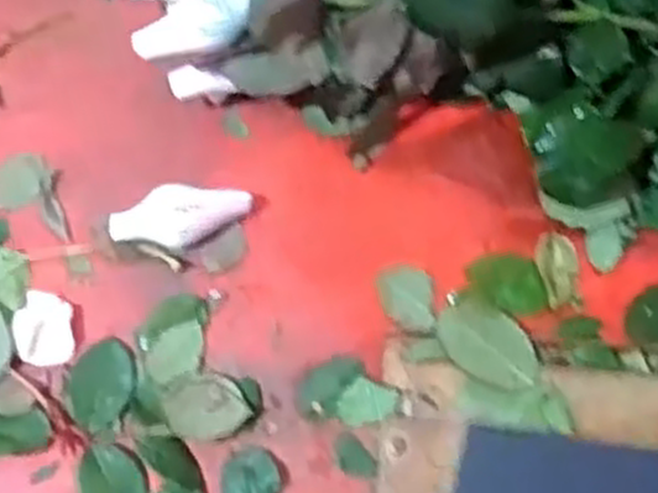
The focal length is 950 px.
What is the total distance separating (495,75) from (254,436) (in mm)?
255

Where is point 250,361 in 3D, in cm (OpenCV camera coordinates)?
(-4.4, 6.4, 53.6)

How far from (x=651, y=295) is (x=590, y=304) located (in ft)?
0.12

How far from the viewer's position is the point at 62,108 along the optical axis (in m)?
0.58

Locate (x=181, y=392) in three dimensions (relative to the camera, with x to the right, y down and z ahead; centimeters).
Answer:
(-8.1, 8.0, 52.2)

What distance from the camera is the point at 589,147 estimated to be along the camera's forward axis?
0.53 meters

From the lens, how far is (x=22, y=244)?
1.794 ft

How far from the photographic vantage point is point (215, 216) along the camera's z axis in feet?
1.77

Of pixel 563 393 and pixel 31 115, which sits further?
pixel 31 115

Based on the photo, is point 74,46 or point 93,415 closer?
point 93,415

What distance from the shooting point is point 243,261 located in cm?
55.6

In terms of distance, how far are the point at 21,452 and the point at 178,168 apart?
185 millimetres

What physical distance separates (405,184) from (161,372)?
18.4cm

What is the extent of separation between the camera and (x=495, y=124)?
0.60 metres

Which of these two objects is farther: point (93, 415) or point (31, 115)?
point (31, 115)

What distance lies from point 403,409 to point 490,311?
7.6cm

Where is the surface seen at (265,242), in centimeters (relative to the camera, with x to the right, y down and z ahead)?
(-3.8, -0.2, 56.0)

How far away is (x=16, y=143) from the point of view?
0.57 m

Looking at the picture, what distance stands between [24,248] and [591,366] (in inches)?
12.94

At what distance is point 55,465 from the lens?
50.9 centimetres

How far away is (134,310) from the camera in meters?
0.54
